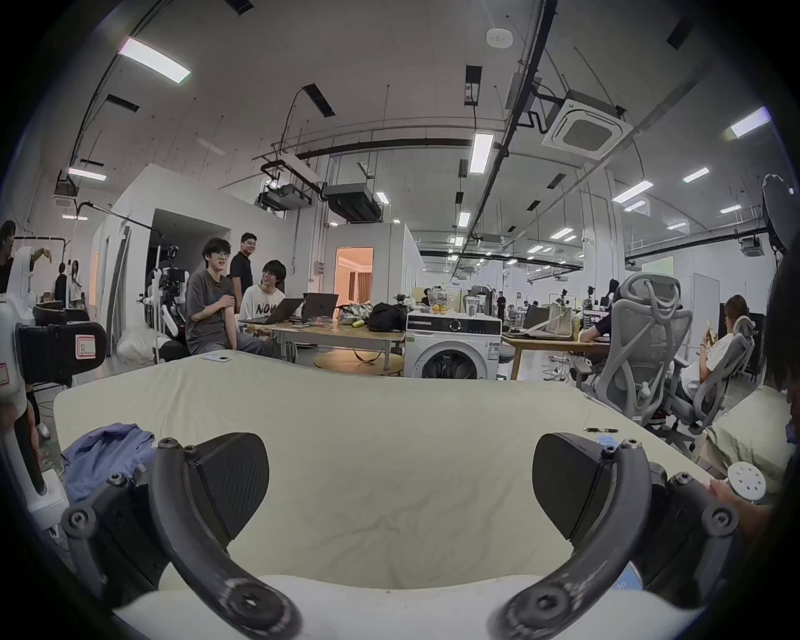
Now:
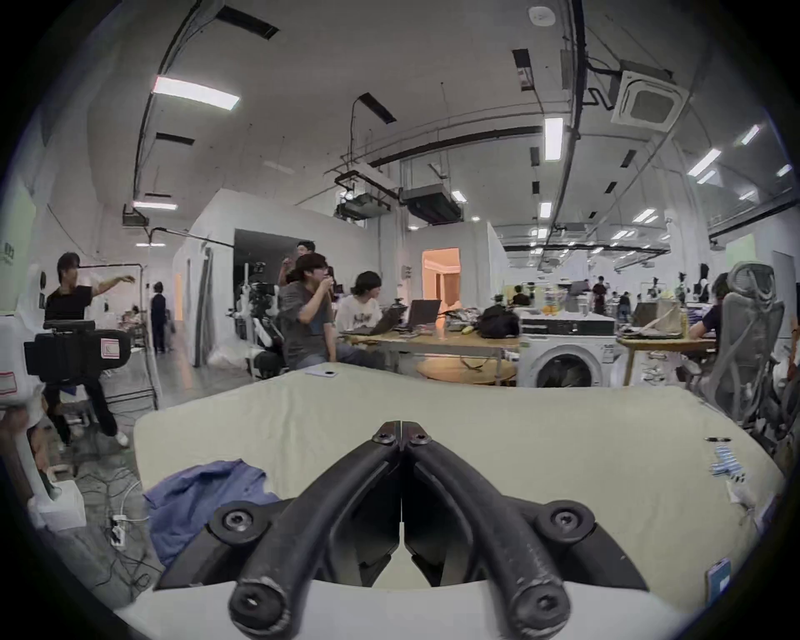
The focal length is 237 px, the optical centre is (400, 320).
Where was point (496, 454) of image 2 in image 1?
[354, 430]
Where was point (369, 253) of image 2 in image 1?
[284, 245]
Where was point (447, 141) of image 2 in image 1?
[377, 143]
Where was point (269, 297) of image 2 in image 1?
[179, 283]
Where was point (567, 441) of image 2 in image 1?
[428, 423]
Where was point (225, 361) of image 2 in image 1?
[134, 350]
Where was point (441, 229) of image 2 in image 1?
[358, 228]
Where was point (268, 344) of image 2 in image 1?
[174, 333]
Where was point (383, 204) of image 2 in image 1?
[305, 197]
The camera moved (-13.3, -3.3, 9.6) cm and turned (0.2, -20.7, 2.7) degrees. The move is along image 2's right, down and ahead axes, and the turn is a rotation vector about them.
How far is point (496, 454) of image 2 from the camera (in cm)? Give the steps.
Same point in image 1: (354, 430)
Lens distortion: too large to triangulate
Depth ≈ 49.7 cm
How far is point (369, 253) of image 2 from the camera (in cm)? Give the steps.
Same point in image 1: (284, 245)
Lens distortion: too large to triangulate
Depth ≈ 642.3 cm
